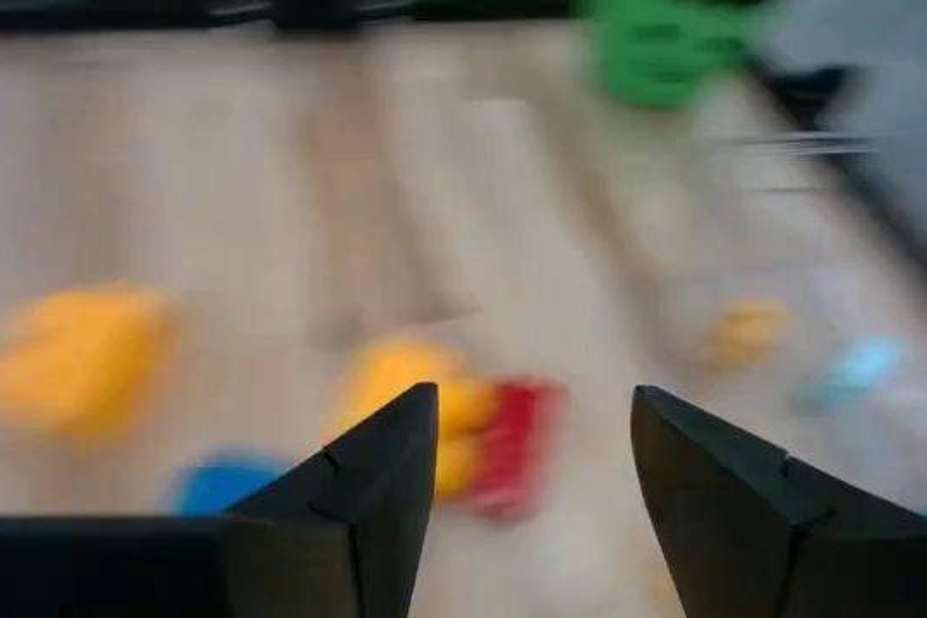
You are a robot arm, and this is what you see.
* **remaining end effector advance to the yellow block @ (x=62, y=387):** 4.4 inches.
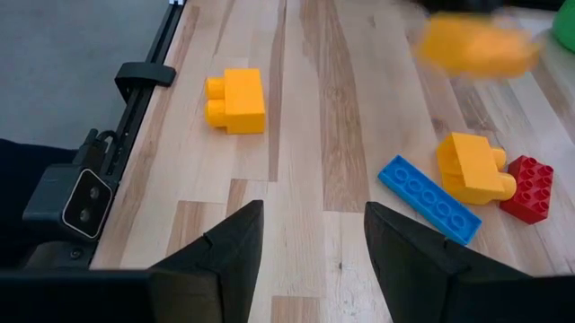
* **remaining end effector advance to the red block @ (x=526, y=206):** 5.7 inches.
